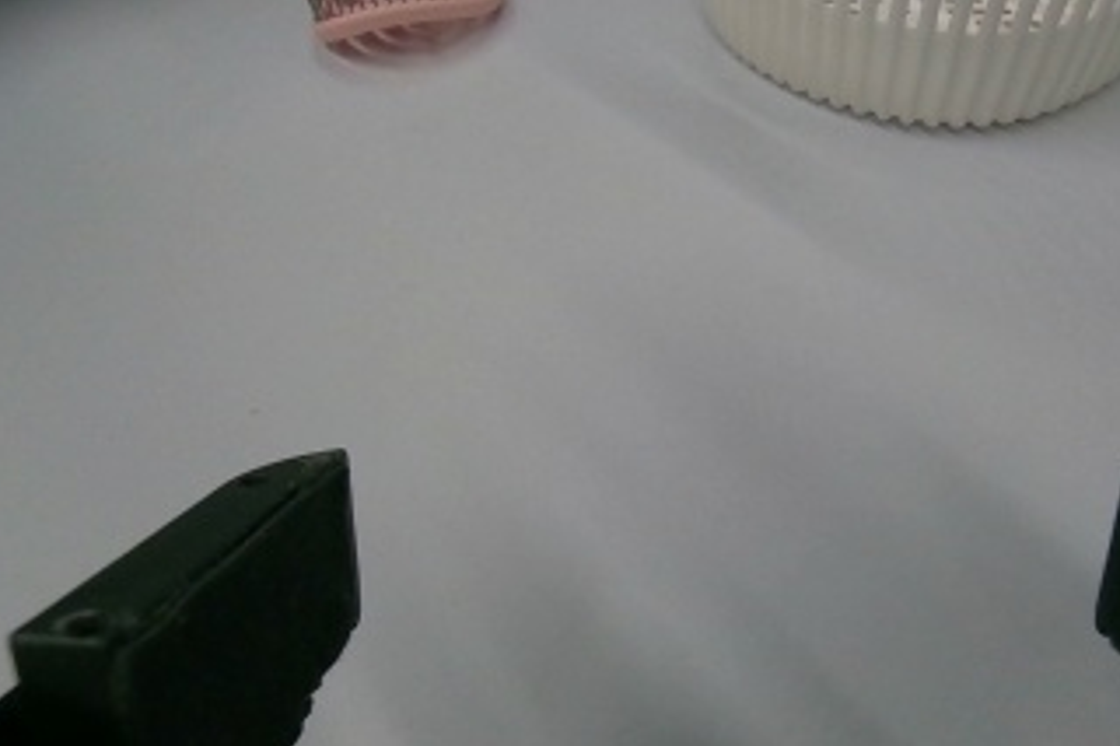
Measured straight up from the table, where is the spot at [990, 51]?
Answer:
about 2.6 cm
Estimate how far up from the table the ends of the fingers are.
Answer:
about 4.7 cm
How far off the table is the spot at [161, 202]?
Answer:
about 0.0 cm
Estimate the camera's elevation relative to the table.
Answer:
about 14.3 cm
